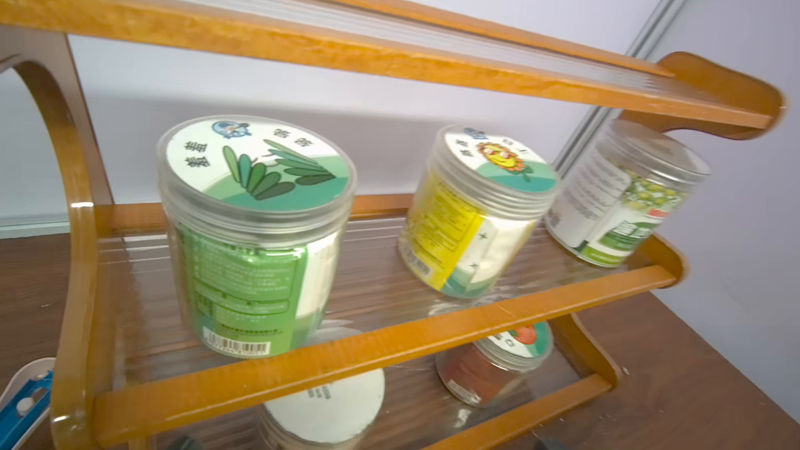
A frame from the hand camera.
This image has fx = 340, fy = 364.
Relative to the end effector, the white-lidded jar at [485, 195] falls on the right.
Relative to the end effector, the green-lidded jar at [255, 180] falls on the left.
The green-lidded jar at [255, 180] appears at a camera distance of 14.5 centimeters.
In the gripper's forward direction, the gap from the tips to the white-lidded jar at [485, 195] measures 12.8 centimeters.
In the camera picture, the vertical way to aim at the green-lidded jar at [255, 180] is up.
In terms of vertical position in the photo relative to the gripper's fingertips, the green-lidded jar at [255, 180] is further up.
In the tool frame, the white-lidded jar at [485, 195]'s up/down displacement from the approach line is 2.0 centimeters up.
